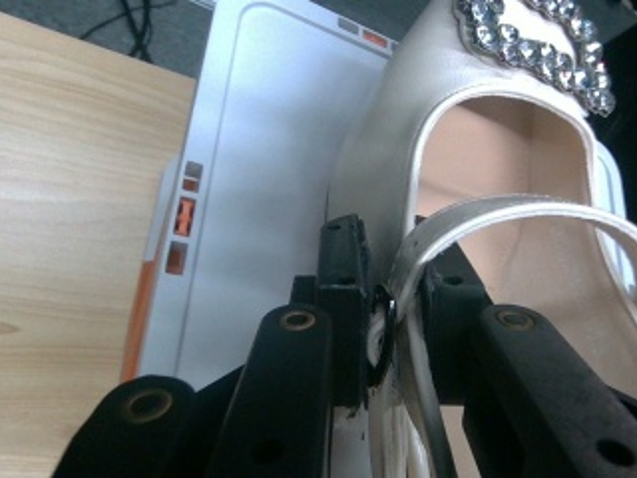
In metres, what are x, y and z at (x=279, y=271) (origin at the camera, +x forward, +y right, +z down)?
(0.141, -0.012, 0.011)

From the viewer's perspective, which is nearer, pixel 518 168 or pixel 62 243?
pixel 518 168

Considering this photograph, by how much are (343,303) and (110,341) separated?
23.7 centimetres

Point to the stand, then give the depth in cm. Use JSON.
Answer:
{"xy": [267, 150], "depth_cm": 14.8}

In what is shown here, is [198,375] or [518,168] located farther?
[518,168]

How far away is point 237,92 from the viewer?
0.14 meters

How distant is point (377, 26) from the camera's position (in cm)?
121.4

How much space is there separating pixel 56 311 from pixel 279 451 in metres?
0.26

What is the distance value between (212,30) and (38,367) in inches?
8.53

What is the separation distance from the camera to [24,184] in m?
0.27

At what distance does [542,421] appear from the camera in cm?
5.1

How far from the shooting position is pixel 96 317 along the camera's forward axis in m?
0.27

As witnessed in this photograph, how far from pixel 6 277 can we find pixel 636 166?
4.162 ft

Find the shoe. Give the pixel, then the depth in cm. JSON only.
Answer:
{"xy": [504, 180], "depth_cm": 16.3}

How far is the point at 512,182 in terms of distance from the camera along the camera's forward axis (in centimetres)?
16.4

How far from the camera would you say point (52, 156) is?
28.1 cm

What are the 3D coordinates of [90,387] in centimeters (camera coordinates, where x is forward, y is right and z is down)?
(25.9, -13.4, 8.7)

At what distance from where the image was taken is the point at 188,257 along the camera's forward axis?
0.13 metres

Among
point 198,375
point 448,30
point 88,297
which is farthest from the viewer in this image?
point 88,297
